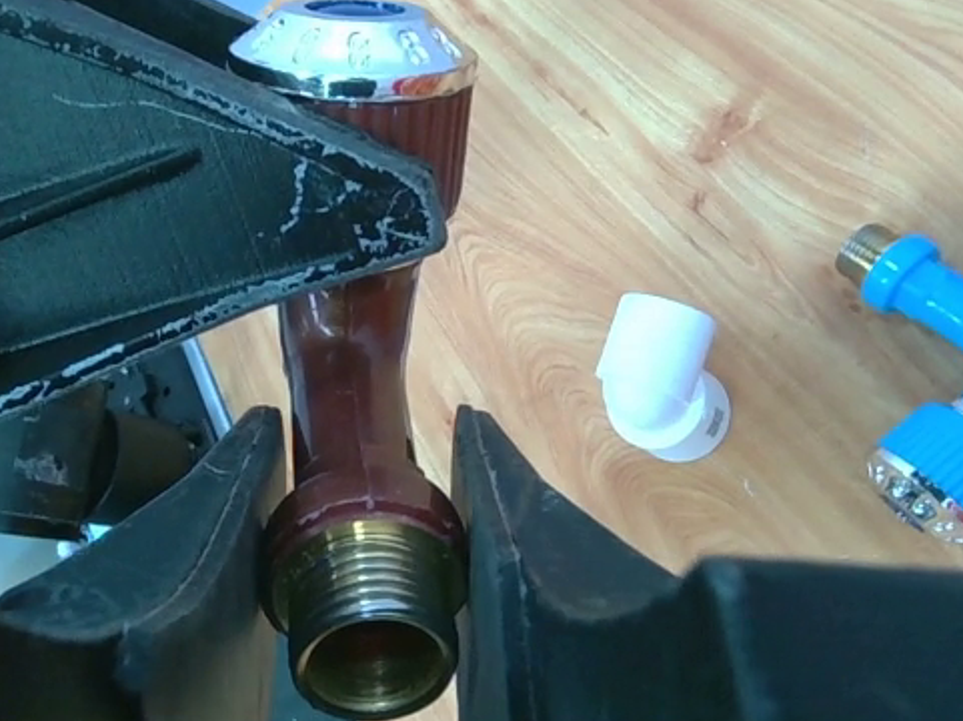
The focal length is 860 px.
> If this picture were rotated 90 degrees counterclockwise, which of the brown tap or the white elbow fitting would be further left?
The brown tap.
> Would shifting the white elbow fitting a little to the right in the picture bring it closer to the brown tap there?
No.
> If the white elbow fitting were pushed a little toward the right edge of the frame, would it get farther from the centre?
Yes.
> If pixel size alone were used to judge real size, would that method underestimate or overestimate the white elbow fitting relative to the brown tap?
Underestimate.
> Does reaching the brown tap with the camera take a longer move than reaching the white elbow fitting?
No.
